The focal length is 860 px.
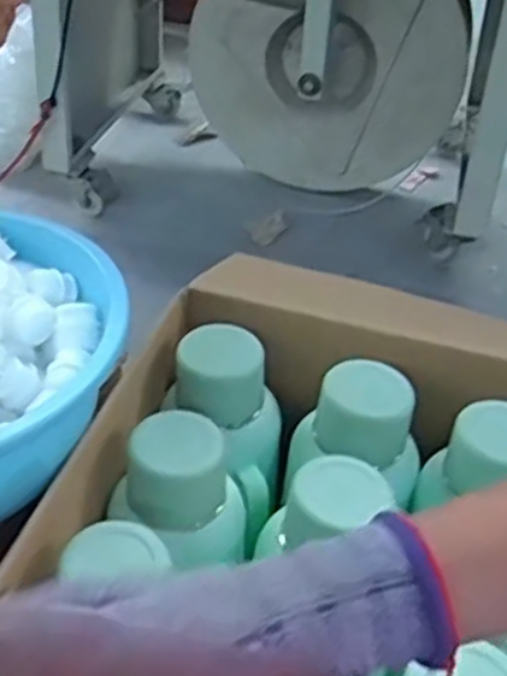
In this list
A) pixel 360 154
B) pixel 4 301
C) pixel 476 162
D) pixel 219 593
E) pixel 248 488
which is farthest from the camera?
pixel 360 154

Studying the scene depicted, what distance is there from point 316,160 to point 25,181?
541 millimetres

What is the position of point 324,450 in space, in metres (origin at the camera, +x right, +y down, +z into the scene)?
(0.067, 0.105, 0.837)

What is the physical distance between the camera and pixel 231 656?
0.893 feet

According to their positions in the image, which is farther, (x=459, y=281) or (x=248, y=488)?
(x=459, y=281)

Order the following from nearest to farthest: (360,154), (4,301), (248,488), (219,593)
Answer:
(219,593)
(4,301)
(248,488)
(360,154)

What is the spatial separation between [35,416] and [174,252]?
925mm

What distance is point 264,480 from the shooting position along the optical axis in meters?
0.853

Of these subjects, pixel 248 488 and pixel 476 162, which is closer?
pixel 248 488

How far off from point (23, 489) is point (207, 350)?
224mm

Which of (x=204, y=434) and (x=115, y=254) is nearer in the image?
(x=204, y=434)

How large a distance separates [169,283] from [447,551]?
4.282 feet

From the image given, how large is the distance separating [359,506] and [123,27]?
1254 mm

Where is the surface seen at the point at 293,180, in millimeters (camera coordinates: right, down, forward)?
(75, -298, 1613)

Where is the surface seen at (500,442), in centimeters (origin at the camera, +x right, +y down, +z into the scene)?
(21.5, 9.0, 78.0)

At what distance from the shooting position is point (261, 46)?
4.626ft

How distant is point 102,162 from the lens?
155.2cm

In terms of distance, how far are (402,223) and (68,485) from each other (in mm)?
1057

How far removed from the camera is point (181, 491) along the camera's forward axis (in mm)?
746

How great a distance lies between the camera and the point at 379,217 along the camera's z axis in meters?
1.664

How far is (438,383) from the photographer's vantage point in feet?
2.920

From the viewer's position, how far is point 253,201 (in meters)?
1.584

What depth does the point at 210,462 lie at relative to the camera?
0.738m
